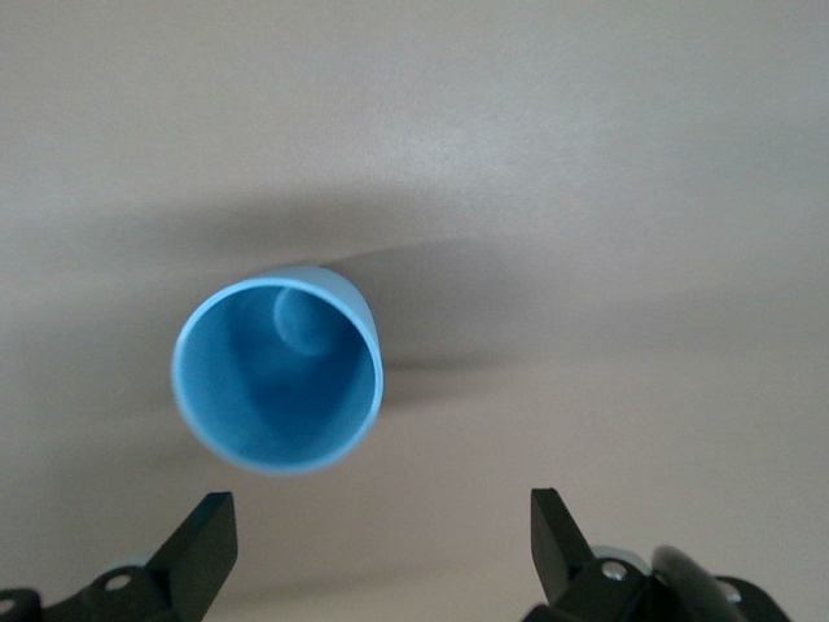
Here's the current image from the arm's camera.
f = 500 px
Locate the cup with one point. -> [279, 369]
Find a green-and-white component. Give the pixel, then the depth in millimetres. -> I can't find the green-and-white component in this picture.
